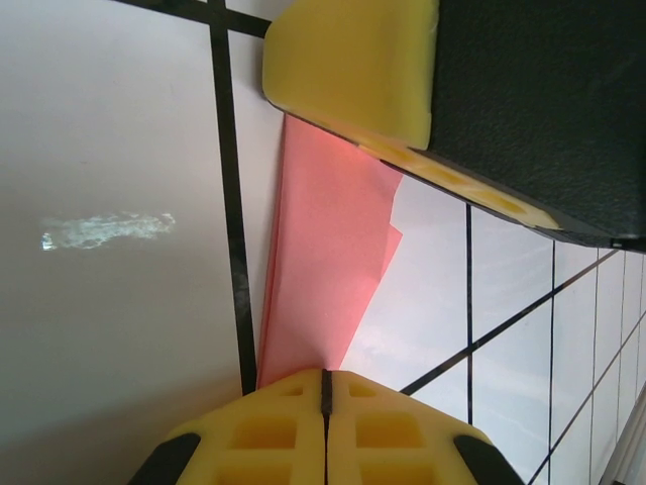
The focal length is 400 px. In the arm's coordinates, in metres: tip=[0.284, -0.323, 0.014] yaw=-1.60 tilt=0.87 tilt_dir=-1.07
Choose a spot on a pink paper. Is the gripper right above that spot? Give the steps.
Pink paper: at (335, 236)
Spot straight below the gripper: (308, 382)
Error right in the picture ~ 0.008 m
Error up in the picture ~ 0.035 m
Picture right, in the arm's axes = (cos(yaw), sin(yaw)) = (cos(-1.60), sin(-1.60)) = (-0.029, -1.000)
Picture up, in the arm's axes = (-sin(yaw), cos(yaw)) = (1.000, -0.029)
Move = error right * picture right + error up * picture up = 0.008 * (-0.029, -1.000) + 0.035 * (1.000, -0.029) = (0.035, -0.009) m
Target = tip + move = (0.284, -0.323) + (0.035, -0.009) = (0.319, -0.332) m
Distance to move = sqrt(0.035**2 + (-0.009)**2) = 0.036 m
Lined up (within 0.02 m)? 0.036 >= 0.02, so no
